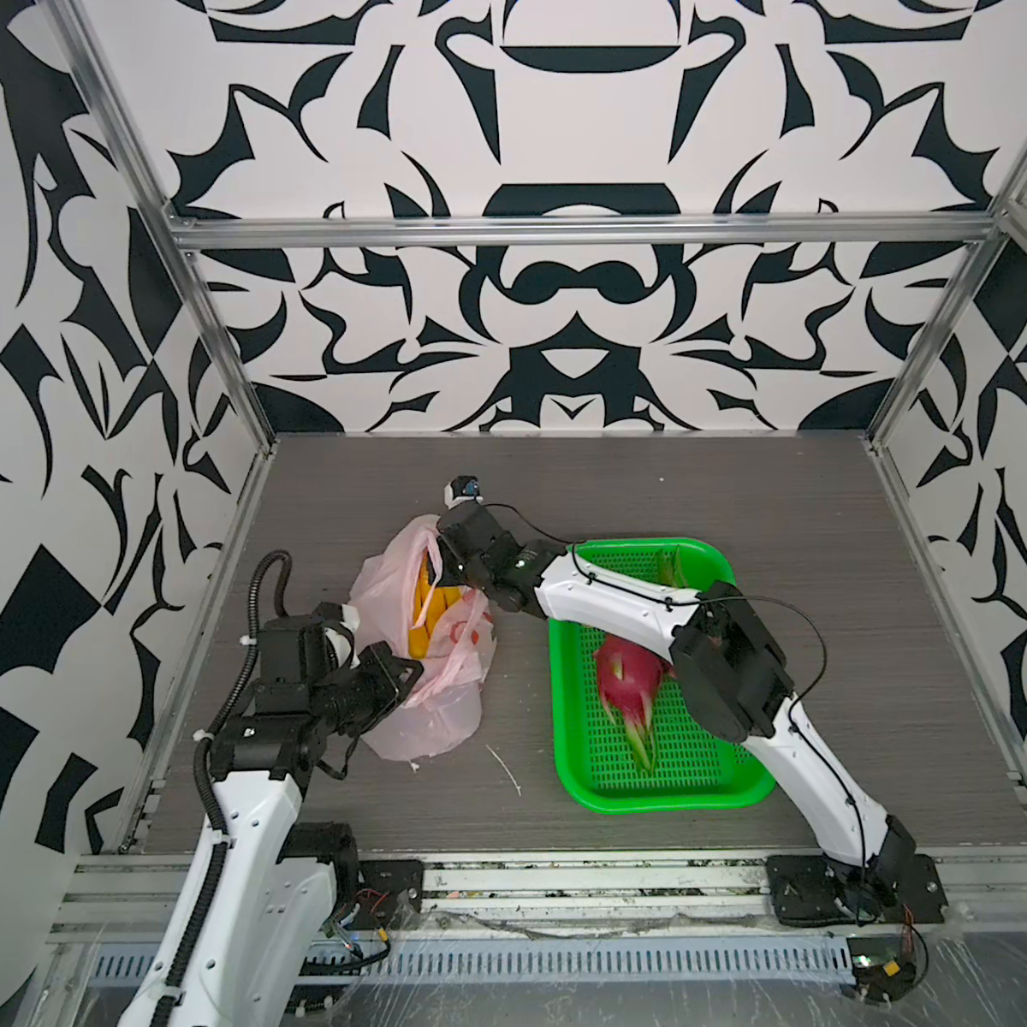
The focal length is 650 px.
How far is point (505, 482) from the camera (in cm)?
124.4
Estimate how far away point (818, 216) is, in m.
0.966
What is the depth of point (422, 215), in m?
0.954
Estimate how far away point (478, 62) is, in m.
0.805
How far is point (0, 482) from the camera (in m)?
0.675
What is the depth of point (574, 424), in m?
1.272
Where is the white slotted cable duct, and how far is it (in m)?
(489, 959), 0.717 m
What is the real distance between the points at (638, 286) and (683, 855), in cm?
82.9
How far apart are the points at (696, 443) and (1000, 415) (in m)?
0.491
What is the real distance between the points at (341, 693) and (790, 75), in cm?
91.7
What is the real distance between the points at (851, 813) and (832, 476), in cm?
71.7
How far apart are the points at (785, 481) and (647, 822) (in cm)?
67.5
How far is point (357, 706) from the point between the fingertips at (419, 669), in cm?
13.2
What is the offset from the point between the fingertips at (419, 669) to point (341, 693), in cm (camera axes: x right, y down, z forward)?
-5.5, -1.0, -13.6
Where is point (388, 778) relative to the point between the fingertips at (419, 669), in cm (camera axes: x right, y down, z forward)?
-4.9, 15.5, 4.5
